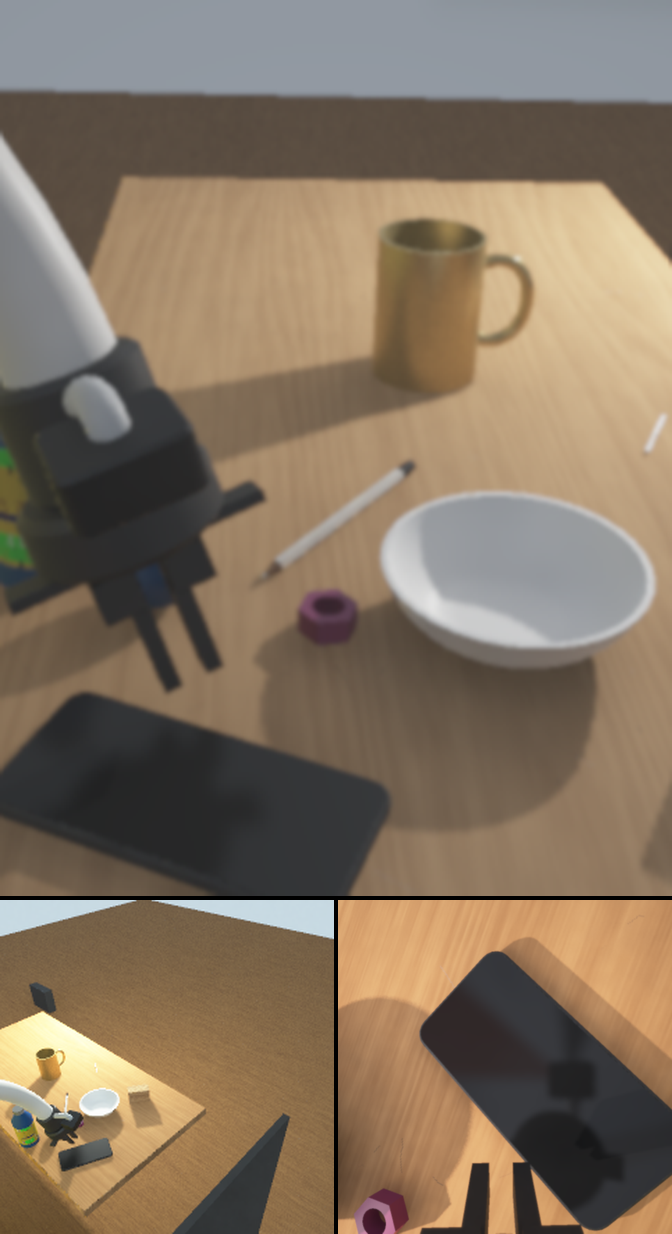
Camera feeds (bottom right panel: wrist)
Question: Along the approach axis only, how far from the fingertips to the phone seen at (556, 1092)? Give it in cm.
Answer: Roughly 2.2 cm

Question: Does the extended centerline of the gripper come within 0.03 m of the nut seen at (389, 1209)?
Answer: No

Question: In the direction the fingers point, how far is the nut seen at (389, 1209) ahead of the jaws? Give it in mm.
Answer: Roughly 22 mm

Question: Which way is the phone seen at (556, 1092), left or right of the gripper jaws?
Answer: Right

